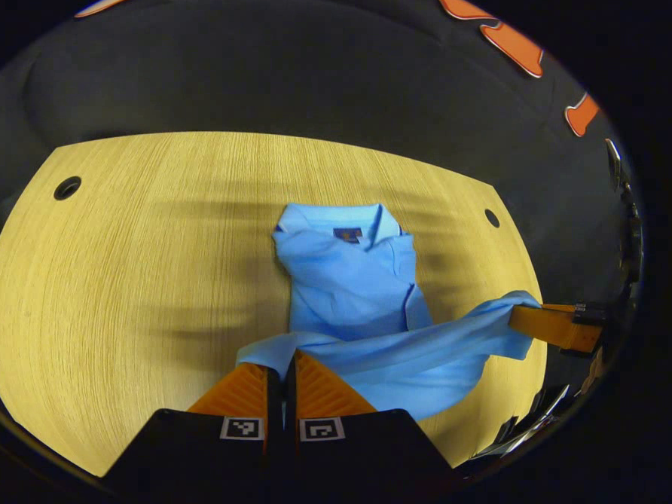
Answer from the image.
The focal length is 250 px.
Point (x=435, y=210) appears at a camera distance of 41 centimeters.
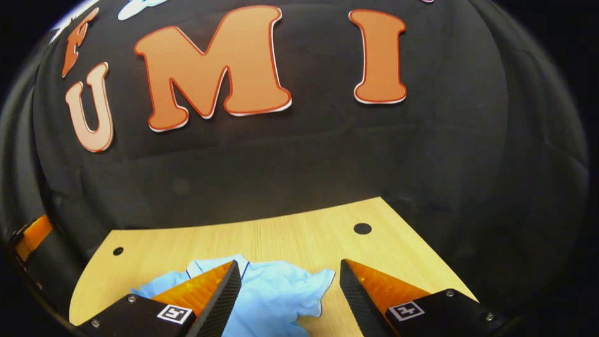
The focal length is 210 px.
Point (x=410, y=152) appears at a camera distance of 59 centimeters.
